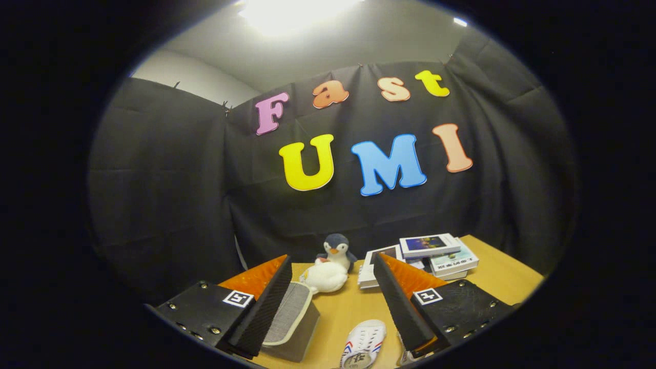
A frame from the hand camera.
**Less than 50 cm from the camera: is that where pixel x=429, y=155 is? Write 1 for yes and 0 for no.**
0

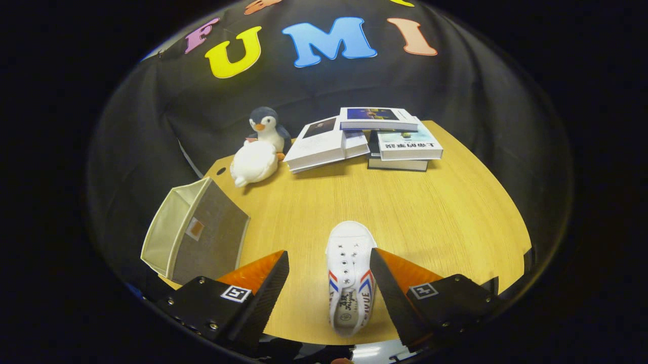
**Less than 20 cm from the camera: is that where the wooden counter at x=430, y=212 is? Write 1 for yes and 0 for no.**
0

